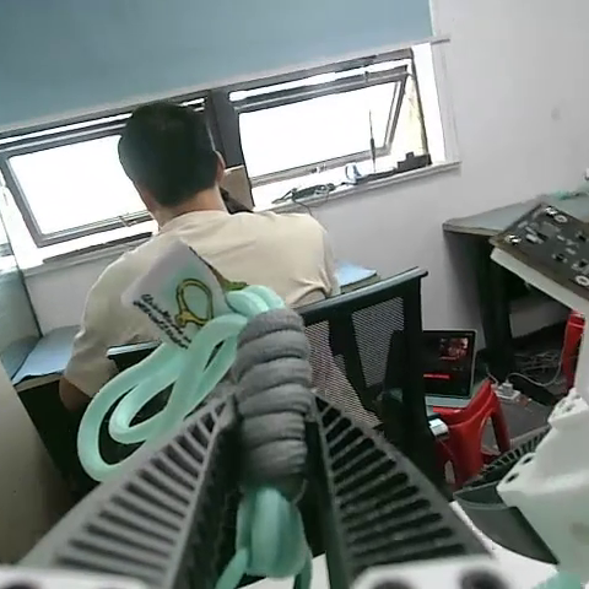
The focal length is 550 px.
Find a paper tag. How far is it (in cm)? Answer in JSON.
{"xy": [180, 293], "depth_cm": 15.5}
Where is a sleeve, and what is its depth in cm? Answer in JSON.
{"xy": [87, 371], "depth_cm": 105.4}
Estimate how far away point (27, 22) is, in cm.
192.6
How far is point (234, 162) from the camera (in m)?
2.170
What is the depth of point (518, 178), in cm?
246.7
